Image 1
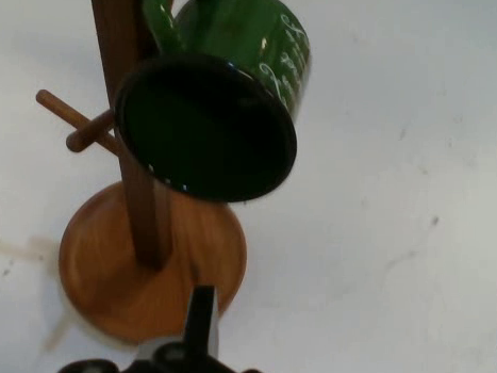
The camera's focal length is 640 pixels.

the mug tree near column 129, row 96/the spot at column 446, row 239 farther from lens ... the spot at column 446, row 239
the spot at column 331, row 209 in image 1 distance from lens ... 21.9 in
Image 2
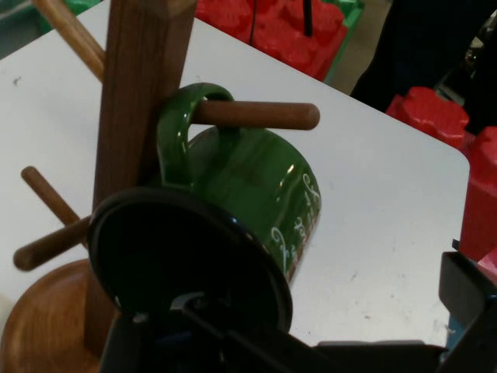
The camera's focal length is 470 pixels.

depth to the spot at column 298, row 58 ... 33.4 in
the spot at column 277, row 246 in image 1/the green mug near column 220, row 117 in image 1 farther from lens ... the spot at column 277, row 246 in image 1
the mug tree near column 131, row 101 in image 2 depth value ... 7.0 in
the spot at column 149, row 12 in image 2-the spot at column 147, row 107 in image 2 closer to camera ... the spot at column 149, row 12 in image 2
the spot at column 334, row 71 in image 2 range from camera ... 47.9 in
